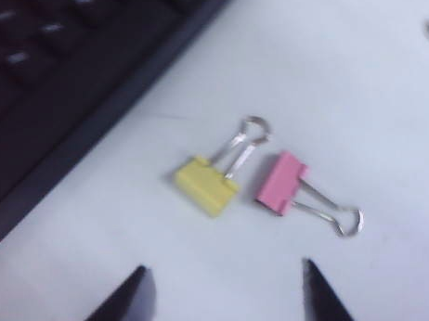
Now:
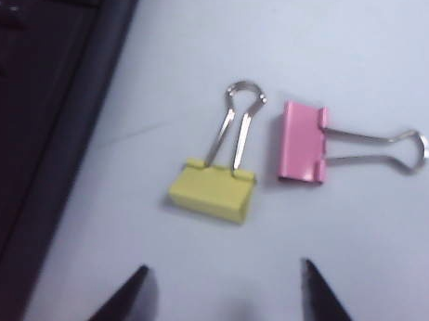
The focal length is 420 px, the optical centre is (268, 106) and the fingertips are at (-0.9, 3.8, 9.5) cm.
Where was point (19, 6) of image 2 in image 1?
out of view
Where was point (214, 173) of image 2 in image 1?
[211, 174]
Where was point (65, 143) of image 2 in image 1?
[116, 104]
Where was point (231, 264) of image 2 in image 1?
[195, 243]
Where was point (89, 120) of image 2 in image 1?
[139, 93]
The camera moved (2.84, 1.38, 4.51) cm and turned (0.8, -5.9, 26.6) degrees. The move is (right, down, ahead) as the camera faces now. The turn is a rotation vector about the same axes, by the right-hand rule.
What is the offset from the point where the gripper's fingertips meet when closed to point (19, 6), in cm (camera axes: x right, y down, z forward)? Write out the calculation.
Match in image 1: out of view, so can't triangulate
Depth by eye ≈ 15.2 cm
Right of the camera = (x − centre x) × depth / focal length = (19 − 268) × 15.2 / 420 = -9.0 cm
Down from the camera = (y − centre y) × depth / focal length = (6 − 106) × 15.2 / 420 = -3.6 cm
Offset = (right, down, depth) − fingertips = (-9.0, -3.6, 15.2) − (-0.9, 3.8, 9.5) = (-8.1, -7.4, 5.7) cm
Between the fingers? no
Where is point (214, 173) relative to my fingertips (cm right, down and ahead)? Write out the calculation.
Match in image 1: (211, 174)
Lens distortion: small
Corrected for the turn = (211, 174) rotated by (-0.8, 5.9, -26.6) degrees = (291, 188)
Disparity in x = 291 − 214 = 77 px
Pixels from centre = 291 − 268 = 23 px
Depth = (focal length × move right − pixels from centre × move ahead) / disparity = (420 × 2.84 − 23 × 4.51) / 77 = (1192.8 − 103.73) / 77 = 1089.07 / 77 = 14.1 cm
Right of the camera = (x − centre x) × depth / focal length = (214 − 268) × 14.1 / 420 = -1.8 cm
Down from the camera = (y − centre y) × depth / focal length = (173 − 106) × 14.1 / 420 = 2.2 cm
Offset = (right, down, depth) − fingertips = (-1.8, 2.2, 14.1) − (-0.9, 3.8, 9.5) = (-0.9, -1.6, 4.6) cm
Between the fingers? no
